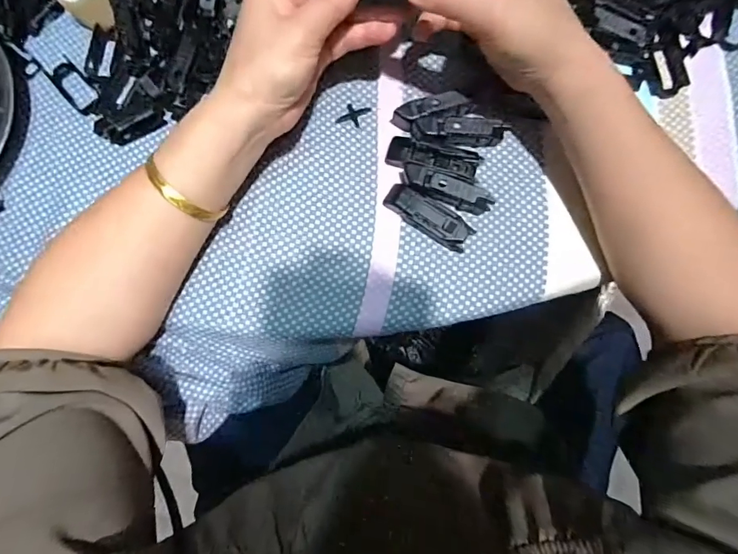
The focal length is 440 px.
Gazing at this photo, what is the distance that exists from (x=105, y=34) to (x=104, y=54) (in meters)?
0.015

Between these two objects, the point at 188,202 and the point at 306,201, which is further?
the point at 306,201

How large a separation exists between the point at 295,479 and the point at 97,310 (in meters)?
0.171

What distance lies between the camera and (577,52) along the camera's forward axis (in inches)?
9.85

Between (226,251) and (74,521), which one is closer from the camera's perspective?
(74,521)

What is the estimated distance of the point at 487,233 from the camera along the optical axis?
315 millimetres

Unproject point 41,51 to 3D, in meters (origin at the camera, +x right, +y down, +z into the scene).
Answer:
(-0.261, -0.180, 0.349)

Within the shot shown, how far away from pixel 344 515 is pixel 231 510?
0.070 meters

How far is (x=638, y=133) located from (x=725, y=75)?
0.147m

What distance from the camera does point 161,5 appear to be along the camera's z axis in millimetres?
323

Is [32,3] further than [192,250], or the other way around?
[32,3]

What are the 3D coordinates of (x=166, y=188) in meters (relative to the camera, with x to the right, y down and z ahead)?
(-0.119, -0.052, 0.257)

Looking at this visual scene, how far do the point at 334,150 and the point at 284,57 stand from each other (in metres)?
0.095

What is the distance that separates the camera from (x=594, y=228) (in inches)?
11.81

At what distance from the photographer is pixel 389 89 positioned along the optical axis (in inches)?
13.21

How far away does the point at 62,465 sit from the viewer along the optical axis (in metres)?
0.225

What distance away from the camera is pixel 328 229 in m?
0.320

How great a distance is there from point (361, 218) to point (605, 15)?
0.762 ft

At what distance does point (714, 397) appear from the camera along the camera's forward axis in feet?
0.783

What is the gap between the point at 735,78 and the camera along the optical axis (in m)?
0.332

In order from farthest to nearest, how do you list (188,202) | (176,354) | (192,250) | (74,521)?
(176,354)
(192,250)
(188,202)
(74,521)

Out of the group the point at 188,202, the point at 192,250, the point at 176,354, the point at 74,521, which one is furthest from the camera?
the point at 176,354

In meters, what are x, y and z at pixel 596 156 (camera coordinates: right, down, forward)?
(0.139, -0.073, 0.268)
